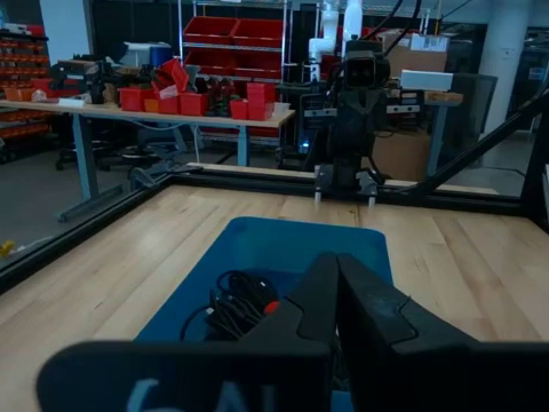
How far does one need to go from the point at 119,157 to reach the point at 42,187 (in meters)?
0.740

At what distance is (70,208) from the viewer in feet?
9.293

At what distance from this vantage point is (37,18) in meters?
4.450

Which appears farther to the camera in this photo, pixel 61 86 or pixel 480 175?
pixel 480 175

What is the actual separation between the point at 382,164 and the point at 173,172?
174.4cm

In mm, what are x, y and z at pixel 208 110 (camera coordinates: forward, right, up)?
(2301, -395, 581)

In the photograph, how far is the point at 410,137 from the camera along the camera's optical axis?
2204 mm

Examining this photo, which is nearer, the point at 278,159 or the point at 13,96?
the point at 13,96

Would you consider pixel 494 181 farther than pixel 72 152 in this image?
No

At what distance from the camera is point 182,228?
1.932 feet

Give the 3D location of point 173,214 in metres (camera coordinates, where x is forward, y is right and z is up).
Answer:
(0.643, -0.170, -0.015)

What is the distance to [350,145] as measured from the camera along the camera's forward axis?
700 millimetres

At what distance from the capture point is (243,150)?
2.539 metres

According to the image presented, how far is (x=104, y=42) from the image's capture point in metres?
4.717

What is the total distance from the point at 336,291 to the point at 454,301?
0.401 meters

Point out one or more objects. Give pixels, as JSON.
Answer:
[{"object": "black cables", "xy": [238, 308]}]

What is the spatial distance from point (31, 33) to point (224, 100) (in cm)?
320.6

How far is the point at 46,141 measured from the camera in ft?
14.707
